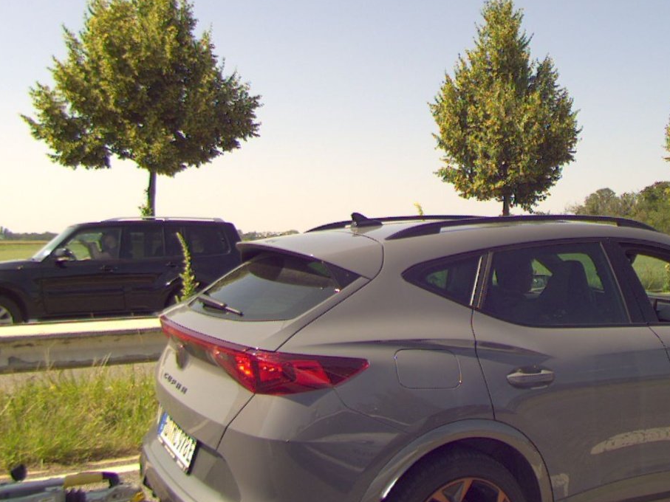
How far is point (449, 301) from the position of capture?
2.80m

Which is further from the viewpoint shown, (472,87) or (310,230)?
(472,87)

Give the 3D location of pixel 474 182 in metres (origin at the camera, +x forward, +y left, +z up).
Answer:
(23.95, -4.69, 2.21)

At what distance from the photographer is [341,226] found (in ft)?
10.6

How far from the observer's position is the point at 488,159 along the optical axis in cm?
2309

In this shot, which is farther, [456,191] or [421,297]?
[456,191]

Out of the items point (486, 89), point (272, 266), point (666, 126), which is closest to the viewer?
point (272, 266)

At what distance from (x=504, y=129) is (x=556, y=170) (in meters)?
3.29

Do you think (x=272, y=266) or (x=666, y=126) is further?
(x=666, y=126)

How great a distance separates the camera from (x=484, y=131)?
76.1 feet

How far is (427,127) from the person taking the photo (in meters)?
24.5

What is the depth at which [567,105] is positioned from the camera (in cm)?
2556

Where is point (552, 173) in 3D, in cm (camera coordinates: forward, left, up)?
(2502, -769, 263)

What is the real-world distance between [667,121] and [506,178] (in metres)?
11.8

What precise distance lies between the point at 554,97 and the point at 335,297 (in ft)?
80.3

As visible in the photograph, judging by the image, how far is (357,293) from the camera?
2.67 metres

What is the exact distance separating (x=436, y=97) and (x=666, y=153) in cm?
1376

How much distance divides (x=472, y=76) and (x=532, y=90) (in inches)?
109

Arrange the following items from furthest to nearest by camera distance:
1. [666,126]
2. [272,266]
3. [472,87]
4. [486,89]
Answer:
[666,126]
[472,87]
[486,89]
[272,266]

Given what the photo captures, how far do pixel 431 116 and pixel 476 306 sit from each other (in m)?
22.1

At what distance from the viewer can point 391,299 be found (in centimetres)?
269

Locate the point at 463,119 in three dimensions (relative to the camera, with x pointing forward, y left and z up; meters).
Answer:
(24.85, -4.48, 4.39)

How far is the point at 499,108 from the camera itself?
74.7 feet
